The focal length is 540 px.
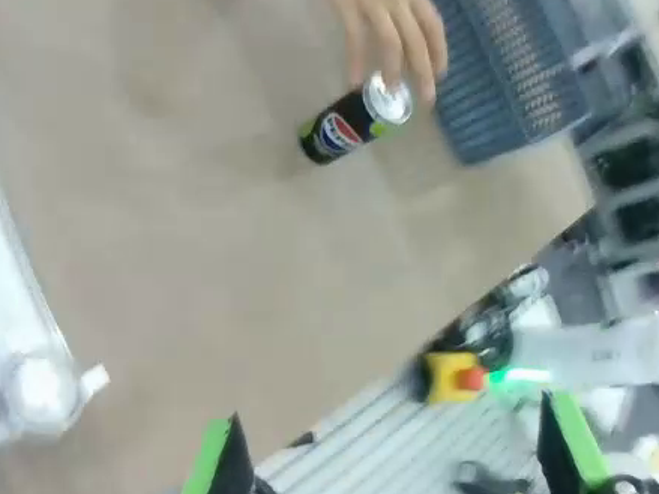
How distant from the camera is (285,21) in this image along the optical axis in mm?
641

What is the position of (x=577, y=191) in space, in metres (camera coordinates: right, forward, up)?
(0.459, 0.939, 0.104)

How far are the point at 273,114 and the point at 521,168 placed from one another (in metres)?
0.448

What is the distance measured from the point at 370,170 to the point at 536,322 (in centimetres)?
50.8

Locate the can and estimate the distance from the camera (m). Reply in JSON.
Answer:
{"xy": [356, 126], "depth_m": 0.536}

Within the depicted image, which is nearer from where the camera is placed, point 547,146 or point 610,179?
point 547,146

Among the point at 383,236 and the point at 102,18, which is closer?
the point at 102,18

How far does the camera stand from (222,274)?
0.545 m

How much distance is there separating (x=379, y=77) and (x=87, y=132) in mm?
285

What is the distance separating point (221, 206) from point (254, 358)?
15.9 cm

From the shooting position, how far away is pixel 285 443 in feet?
1.787

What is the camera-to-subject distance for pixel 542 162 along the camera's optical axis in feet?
2.910

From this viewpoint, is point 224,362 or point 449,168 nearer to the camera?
point 224,362

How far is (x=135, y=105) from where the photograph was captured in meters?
0.521

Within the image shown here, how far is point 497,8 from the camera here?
772 millimetres

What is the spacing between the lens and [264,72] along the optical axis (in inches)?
24.11

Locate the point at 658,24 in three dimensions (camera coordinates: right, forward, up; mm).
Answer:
(1345, 1836, 930)

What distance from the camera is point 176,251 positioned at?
1.713ft
